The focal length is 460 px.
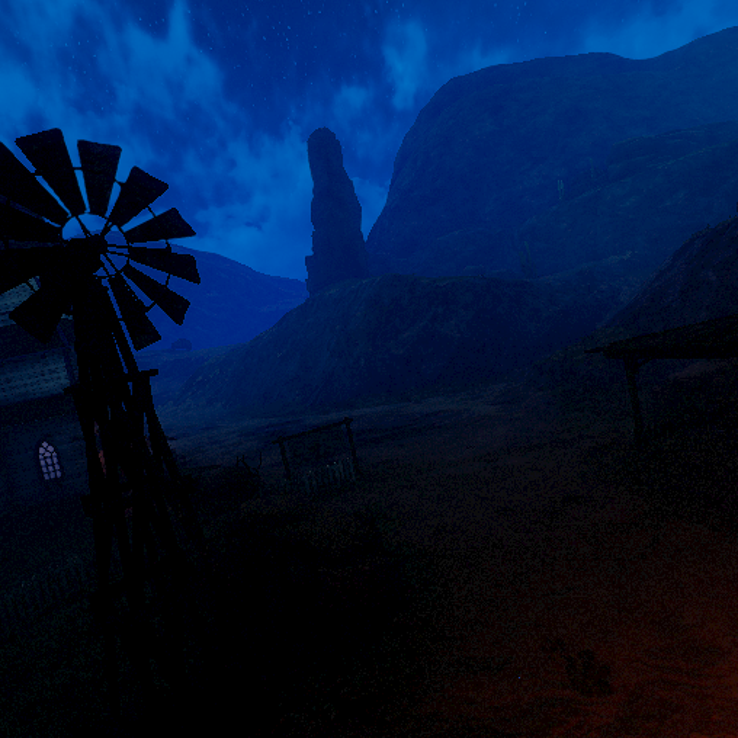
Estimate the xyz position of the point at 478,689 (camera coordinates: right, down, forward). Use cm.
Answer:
(154, 453, 659)

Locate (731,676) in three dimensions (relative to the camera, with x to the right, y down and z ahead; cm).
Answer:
(458, 391, 615)

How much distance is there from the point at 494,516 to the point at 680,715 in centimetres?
669

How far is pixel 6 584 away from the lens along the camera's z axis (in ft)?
45.6

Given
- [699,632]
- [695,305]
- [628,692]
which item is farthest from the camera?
[695,305]

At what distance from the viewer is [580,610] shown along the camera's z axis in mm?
7915

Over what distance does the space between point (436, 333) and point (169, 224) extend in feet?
129

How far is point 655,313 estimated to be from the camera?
2879cm

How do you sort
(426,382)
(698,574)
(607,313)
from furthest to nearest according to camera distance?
(607,313)
(426,382)
(698,574)

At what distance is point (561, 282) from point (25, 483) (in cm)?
5112

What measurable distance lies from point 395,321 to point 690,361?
92.7ft

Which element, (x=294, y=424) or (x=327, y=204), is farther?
(x=327, y=204)

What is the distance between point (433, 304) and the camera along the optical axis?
1842 inches

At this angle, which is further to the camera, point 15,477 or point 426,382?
point 426,382

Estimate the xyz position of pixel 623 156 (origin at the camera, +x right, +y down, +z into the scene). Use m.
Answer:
(36.66, -30.70, 70.93)

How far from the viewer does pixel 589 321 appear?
45.1 m

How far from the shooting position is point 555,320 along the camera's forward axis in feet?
144

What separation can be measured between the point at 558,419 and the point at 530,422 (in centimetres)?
124

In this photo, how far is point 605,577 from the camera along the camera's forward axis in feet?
28.8

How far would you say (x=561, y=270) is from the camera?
6673 centimetres

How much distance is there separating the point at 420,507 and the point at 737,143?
68.8 meters

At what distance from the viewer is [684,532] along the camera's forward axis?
991 centimetres

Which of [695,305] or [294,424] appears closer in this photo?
[695,305]
